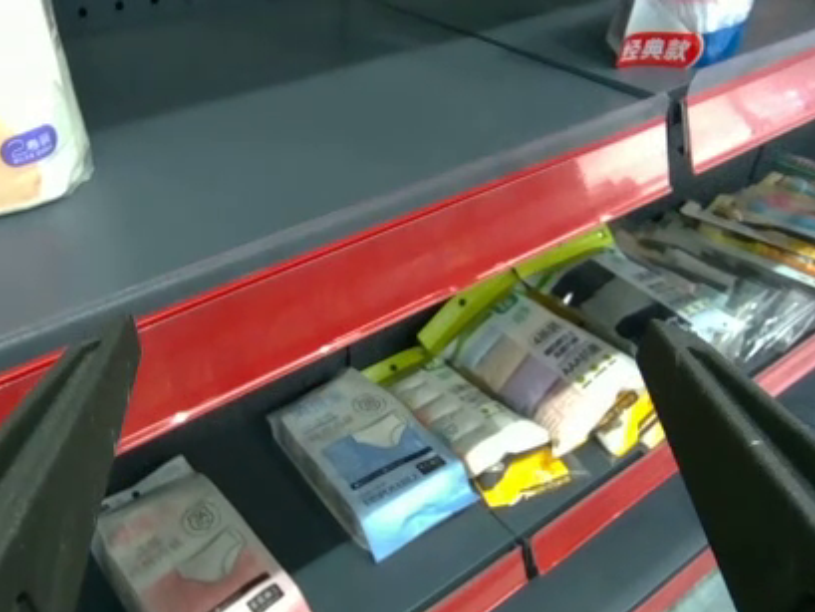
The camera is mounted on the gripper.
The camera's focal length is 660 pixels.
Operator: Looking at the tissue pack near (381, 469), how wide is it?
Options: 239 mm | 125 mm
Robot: 125 mm
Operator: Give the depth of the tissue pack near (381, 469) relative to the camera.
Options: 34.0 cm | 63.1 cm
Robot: 63.1 cm
